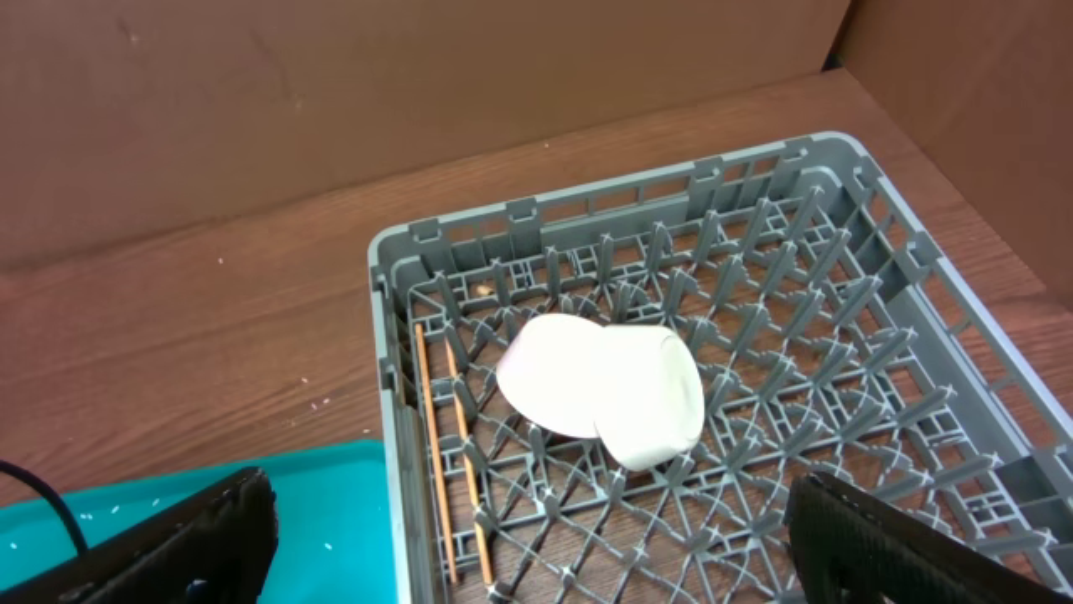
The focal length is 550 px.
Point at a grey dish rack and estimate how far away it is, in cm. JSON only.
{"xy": [758, 245], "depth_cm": 58.5}
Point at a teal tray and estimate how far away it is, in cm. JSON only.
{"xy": [332, 564], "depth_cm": 46.1}
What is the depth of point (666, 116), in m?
0.708
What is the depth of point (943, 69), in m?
0.585
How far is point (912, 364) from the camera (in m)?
0.497
